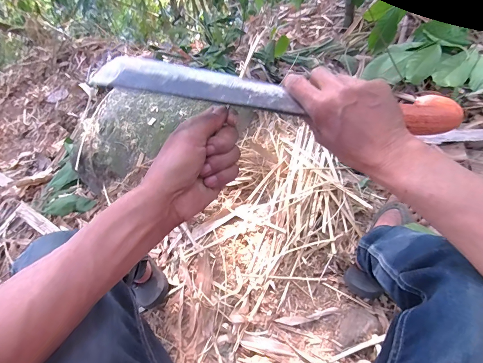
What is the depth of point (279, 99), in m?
0.298
